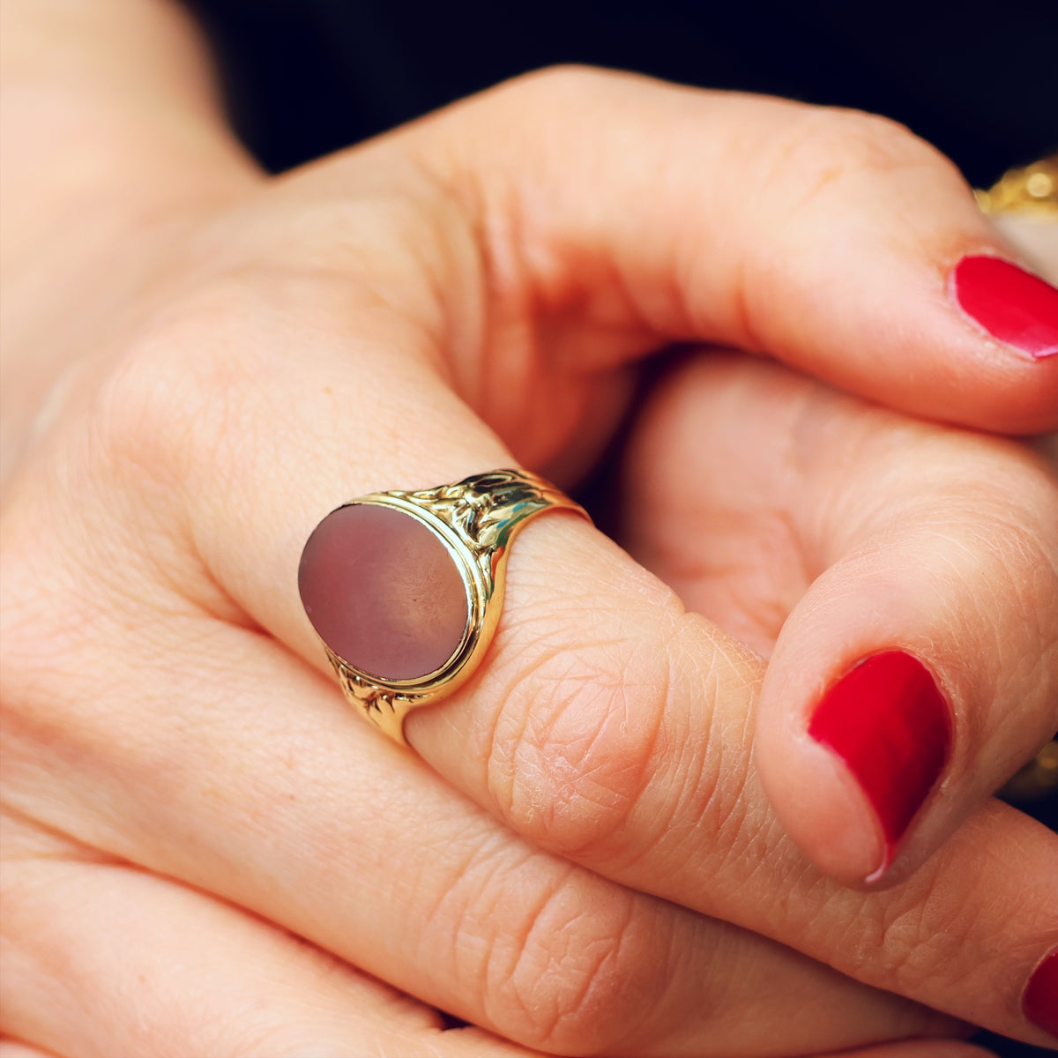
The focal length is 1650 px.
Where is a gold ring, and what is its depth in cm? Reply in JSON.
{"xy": [416, 586], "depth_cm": 10.9}
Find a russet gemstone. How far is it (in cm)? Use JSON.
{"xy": [382, 592], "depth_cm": 11.0}
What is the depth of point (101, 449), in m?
0.127
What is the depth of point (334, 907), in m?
0.123
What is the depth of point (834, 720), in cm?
10.2
